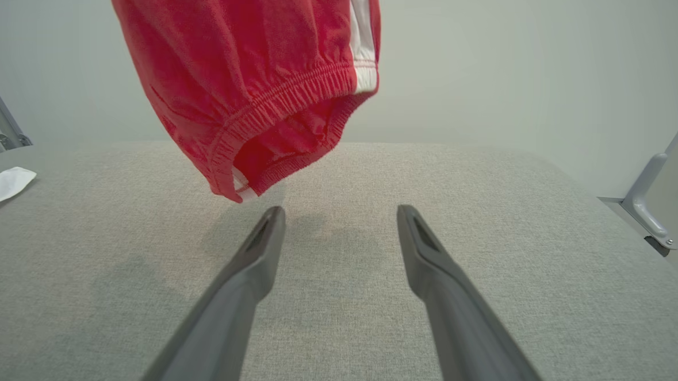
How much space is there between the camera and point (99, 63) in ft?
2.438

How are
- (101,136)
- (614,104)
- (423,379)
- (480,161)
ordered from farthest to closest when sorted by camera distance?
1. (101,136)
2. (614,104)
3. (480,161)
4. (423,379)

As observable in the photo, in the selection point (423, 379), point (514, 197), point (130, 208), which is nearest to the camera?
point (423, 379)

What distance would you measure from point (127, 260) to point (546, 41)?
2.985ft

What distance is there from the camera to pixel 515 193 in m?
0.372

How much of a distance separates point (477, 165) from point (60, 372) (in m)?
0.508

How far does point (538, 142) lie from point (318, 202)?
77.6 cm

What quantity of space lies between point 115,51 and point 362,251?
877 millimetres

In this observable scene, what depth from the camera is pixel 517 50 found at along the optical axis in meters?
0.686

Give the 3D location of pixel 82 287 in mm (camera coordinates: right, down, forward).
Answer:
(-234, 89, 244)

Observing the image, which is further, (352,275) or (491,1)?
(491,1)

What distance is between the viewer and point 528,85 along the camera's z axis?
2.395 ft

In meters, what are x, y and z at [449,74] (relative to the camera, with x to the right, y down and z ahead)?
(0.282, -0.293, 0.728)

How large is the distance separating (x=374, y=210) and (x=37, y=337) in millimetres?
326

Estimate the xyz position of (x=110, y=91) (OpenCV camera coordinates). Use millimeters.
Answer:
(-663, -287, 786)

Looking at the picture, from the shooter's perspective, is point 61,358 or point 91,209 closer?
point 61,358

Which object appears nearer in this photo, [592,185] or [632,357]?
[632,357]

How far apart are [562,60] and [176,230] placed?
0.894m

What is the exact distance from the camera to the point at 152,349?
0.676 ft

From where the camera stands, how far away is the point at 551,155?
833 millimetres

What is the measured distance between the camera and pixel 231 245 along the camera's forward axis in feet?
0.929

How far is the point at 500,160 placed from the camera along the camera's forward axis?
445 millimetres

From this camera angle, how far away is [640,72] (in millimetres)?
687
